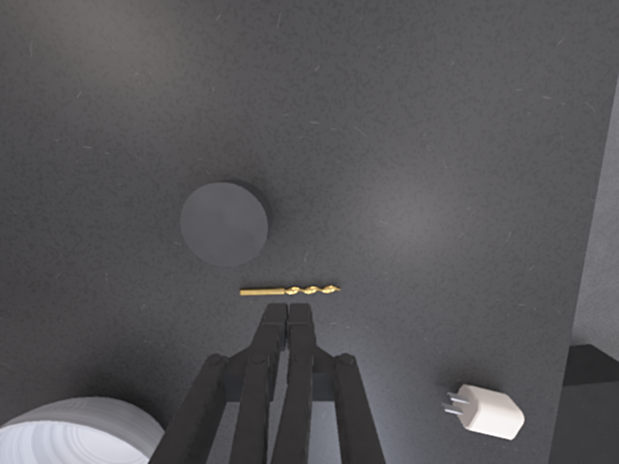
[request] Report the depth value at the plug seen at (486, 411).
A: 22 cm B: 36 cm
[reply] A: 22 cm
[request] Report the depth value at the bowl seen at (80, 441).
A: 25 cm B: 11 cm C: 53 cm D: 5 cm
[reply] A: 25 cm
[request] Report the depth value at the spot at pixel (489, 342).
A: 10 cm B: 23 cm C: 15 cm
[reply] B: 23 cm
[request] Report the depth value at the spot at pixel (100, 304).
A: 11 cm B: 15 cm C: 22 cm D: 8 cm
[reply] C: 22 cm
